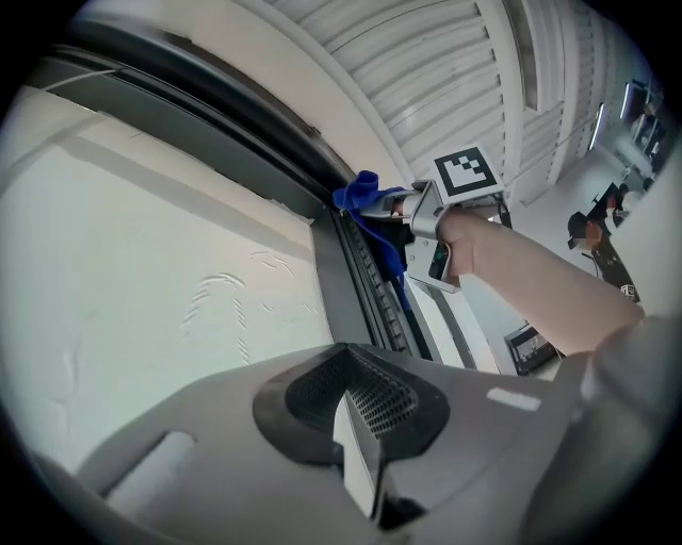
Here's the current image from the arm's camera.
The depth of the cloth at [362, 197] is 20 centimeters.
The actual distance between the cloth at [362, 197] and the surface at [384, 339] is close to 18 centimeters.
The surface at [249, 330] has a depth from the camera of 12 centimeters.
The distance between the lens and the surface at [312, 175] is 21 centimeters.
